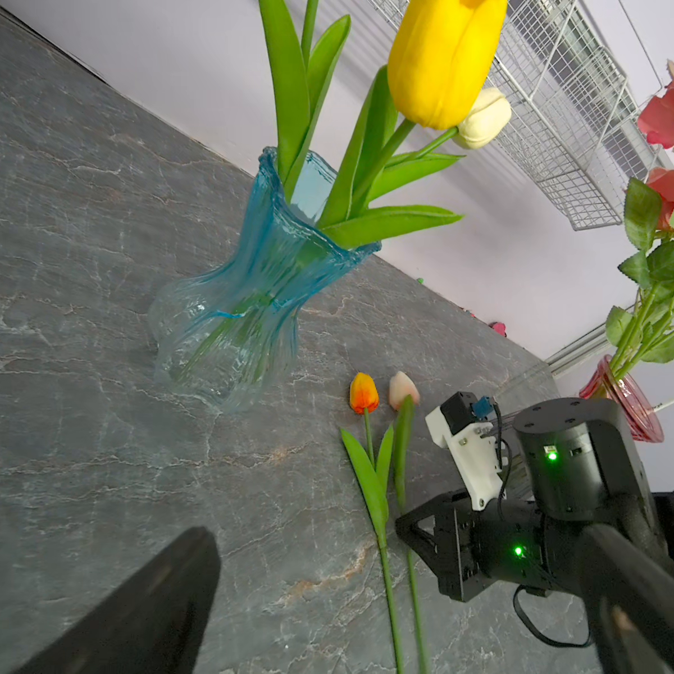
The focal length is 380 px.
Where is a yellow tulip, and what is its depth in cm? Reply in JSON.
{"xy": [444, 48], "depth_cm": 12.1}
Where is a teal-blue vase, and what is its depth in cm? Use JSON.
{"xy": [219, 317], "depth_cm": 26.4}
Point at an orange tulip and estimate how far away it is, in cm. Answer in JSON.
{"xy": [361, 389], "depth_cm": 42.0}
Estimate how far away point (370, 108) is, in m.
0.170
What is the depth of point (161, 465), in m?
0.276
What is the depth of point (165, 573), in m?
0.082
